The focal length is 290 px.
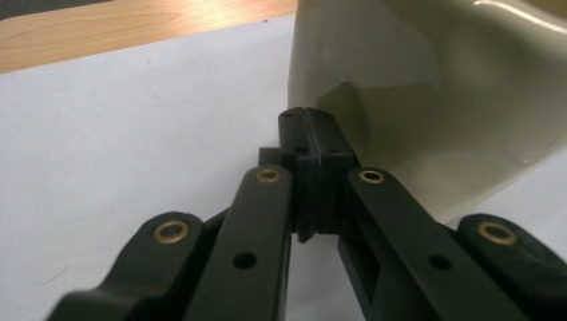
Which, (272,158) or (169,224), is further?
(272,158)

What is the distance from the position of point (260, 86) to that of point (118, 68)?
0.089 m

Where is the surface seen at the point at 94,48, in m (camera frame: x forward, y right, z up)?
(0.221, -0.145, 0.086)

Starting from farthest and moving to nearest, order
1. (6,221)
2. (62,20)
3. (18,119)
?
(62,20) > (18,119) > (6,221)

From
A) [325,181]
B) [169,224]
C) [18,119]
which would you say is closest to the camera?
[169,224]

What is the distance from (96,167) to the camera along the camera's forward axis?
0.143m

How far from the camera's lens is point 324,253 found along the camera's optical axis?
0.129 m

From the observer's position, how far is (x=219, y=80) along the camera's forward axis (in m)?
0.181

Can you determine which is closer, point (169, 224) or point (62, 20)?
point (169, 224)

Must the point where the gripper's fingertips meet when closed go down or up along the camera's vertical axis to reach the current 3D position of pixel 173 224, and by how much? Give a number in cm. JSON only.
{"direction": "down", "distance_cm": 1.9}

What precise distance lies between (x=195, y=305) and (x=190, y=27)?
0.812 ft

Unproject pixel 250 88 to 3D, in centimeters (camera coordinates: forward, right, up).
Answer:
(17.9, -2.0, 4.4)

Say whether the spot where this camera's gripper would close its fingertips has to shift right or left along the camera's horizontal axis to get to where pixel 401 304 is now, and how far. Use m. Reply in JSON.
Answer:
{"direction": "right", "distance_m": 0.018}

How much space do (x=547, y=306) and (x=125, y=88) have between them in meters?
0.197

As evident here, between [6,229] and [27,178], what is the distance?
25 mm

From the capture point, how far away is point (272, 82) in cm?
18.3

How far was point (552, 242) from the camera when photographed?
138 millimetres

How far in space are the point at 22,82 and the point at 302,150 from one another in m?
0.181

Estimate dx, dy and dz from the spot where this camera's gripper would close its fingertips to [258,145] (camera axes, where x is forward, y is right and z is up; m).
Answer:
(0.049, -0.018, 0.004)

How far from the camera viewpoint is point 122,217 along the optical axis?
5.15 inches

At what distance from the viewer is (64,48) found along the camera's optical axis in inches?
8.58

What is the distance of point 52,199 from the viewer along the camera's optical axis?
133 millimetres

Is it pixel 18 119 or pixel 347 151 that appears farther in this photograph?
pixel 18 119

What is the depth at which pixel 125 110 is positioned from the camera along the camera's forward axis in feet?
0.535

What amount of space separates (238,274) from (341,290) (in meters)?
0.084

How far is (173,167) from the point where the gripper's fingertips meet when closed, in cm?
7.2

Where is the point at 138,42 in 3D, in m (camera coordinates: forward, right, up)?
(0.229, -0.115, 0.094)
